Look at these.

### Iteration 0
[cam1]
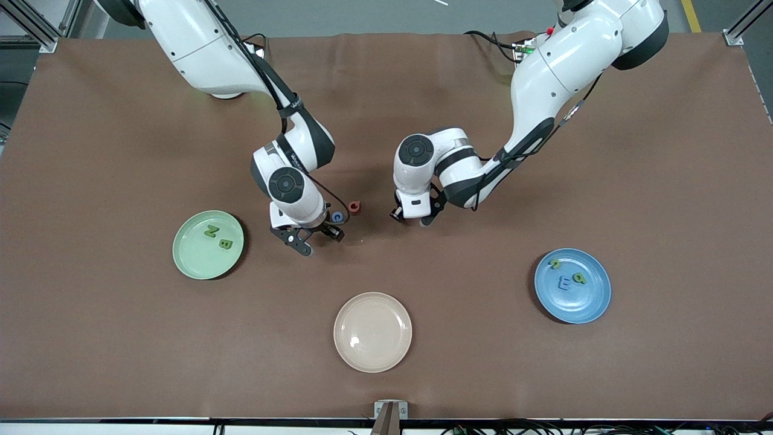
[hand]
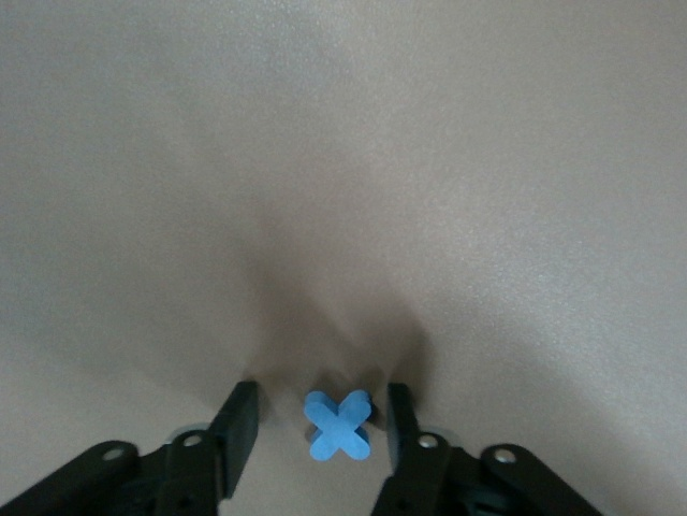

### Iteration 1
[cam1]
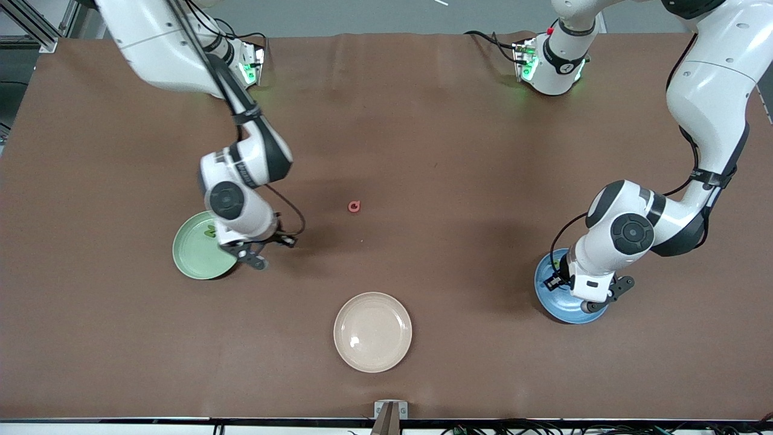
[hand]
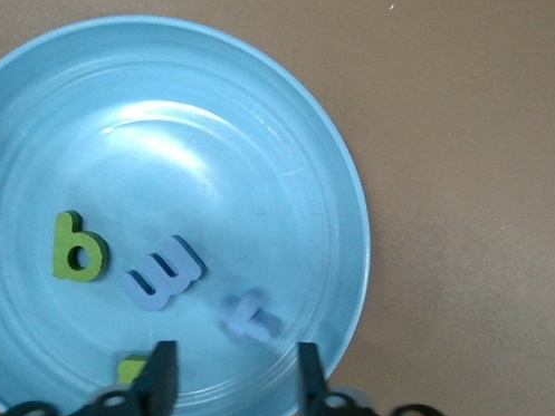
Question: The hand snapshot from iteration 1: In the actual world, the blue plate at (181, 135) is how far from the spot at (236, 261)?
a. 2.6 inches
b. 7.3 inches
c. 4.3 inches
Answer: a. 2.6 inches


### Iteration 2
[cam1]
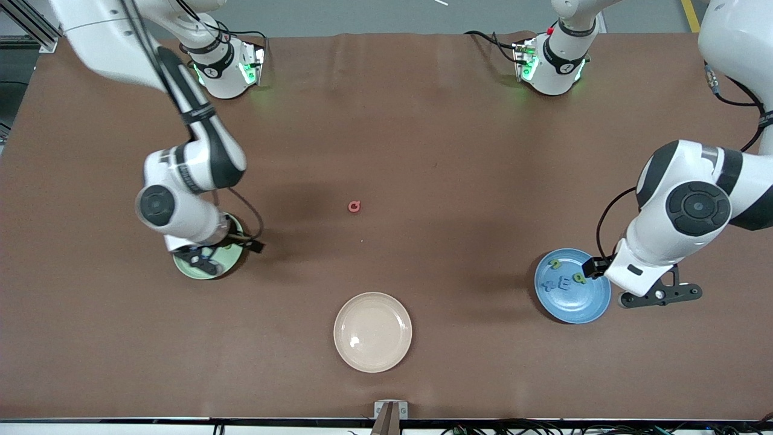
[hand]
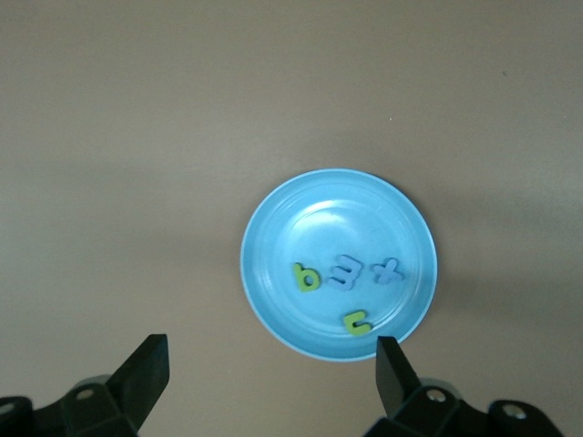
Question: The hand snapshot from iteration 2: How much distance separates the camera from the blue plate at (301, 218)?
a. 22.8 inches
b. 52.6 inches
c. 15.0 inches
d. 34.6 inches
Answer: c. 15.0 inches

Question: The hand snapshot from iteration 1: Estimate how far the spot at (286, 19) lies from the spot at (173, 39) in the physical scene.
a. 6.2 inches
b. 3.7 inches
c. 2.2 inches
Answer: c. 2.2 inches

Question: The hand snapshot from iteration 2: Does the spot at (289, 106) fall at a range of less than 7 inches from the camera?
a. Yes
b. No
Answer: b. No

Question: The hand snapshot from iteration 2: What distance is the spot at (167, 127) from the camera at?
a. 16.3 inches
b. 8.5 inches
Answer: a. 16.3 inches

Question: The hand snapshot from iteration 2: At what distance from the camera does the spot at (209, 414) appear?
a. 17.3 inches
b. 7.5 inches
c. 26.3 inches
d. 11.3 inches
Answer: a. 17.3 inches

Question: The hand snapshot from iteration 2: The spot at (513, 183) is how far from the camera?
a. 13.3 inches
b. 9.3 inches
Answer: a. 13.3 inches

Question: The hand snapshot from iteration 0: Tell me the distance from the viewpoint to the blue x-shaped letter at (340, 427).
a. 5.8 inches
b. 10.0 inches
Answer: a. 5.8 inches

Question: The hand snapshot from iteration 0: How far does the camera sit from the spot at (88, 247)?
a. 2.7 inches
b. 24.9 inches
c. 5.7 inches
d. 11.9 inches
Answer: c. 5.7 inches

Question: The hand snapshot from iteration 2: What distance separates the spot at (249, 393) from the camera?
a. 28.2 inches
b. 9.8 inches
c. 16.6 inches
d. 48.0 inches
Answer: c. 16.6 inches

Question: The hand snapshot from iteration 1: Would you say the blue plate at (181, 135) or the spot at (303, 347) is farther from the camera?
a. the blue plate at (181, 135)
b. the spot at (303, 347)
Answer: a. the blue plate at (181, 135)

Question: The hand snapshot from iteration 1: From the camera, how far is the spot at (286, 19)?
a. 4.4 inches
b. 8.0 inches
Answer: b. 8.0 inches

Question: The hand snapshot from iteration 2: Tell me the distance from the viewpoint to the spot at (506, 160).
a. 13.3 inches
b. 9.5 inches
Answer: a. 13.3 inches

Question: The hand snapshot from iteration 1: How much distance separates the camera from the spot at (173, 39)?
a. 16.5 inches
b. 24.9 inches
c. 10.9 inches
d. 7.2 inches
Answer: d. 7.2 inches

